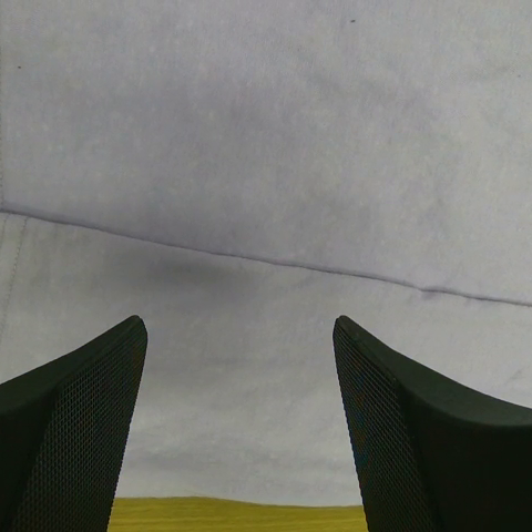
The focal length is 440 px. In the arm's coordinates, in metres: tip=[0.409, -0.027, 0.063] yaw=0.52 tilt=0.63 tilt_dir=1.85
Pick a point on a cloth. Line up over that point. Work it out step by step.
Cloth: at (236, 172)
Spot straight below the gripper: (223, 286)
Error right in the picture ~ 0.006 m
Error up in the picture ~ 0.049 m
Picture right, in the arm's axes = (cos(yaw), sin(yaw)) = (cos(0.52), sin(0.52)) = (0.868, 0.497)
Picture up, in the arm's axes = (-sin(yaw), cos(yaw)) = (-0.497, 0.868)
Move = error right * picture right + error up * picture up = 0.006 * (0.868, 0.497) + 0.049 * (-0.497, 0.868) = (-0.019, 0.046) m
Goal = tip + move = (0.409, -0.027) + (-0.019, 0.046) = (0.390, 0.019) m
Length of the move = sqrt((-0.019)**2 + 0.046**2) = 0.050 m
Lined up before the move (within 0.02 m)? 0.050 >= 0.02, so no
